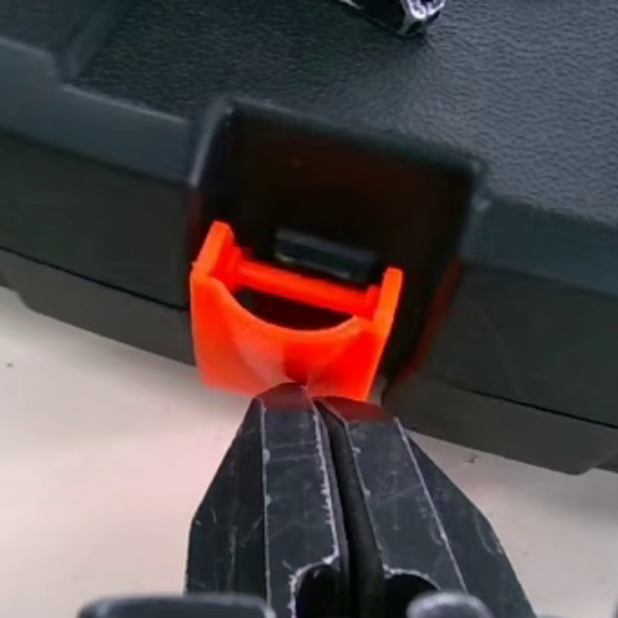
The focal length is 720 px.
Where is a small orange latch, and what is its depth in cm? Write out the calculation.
Pixel: (249, 354)
Opposite edges: (190, 296), (383, 347)
Span in the image = √((383 − 190)² + (347 − 296)²) = 200 px
Actual span ≈ 2.7 cm
Depth = focal length × actual span / span in the image = 720 × 2.7 / 200 = 9.7 cm
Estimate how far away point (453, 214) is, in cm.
9.6
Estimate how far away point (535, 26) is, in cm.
11.0
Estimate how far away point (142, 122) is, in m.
0.098
